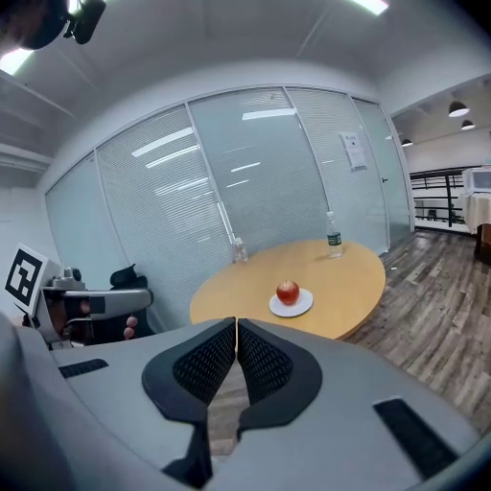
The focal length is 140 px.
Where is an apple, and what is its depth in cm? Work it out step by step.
Position in the image: (289, 292)
Opposite edges: (288, 280), (288, 305)
Apparent span = 305 − 280 = 25 px
Actual span ≈ 8.2 cm
Depth = focal length × actual span ÷ apparent span = 140 × 8.2 ÷ 25 = 45.9 cm
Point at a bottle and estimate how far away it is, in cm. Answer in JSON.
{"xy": [334, 237], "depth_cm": 62.0}
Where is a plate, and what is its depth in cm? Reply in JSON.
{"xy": [302, 308], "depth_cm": 41.6}
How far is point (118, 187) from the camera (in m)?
1.12
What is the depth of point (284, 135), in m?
1.21
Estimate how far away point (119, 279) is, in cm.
110.9
